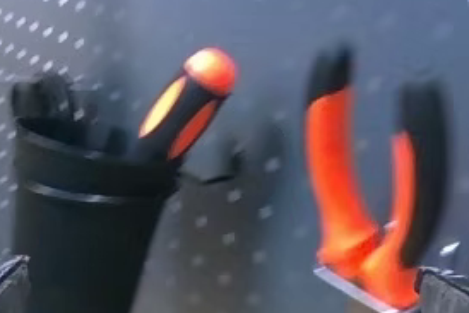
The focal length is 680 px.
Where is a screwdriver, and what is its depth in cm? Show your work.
Location: (197, 93)
Edge pixels: (163, 94), (205, 126)
Apparent size = √((205 - 163)² + (126 - 94)²) = 53 px
Actual size ≈ 2.3 cm
Depth = focal length × actual size / apparent size = 680 × 2.3 / 53 = 29.5 cm
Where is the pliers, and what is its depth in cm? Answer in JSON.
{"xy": [372, 260], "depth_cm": 24.2}
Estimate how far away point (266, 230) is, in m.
0.340
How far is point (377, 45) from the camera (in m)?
0.266
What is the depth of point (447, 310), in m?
0.117
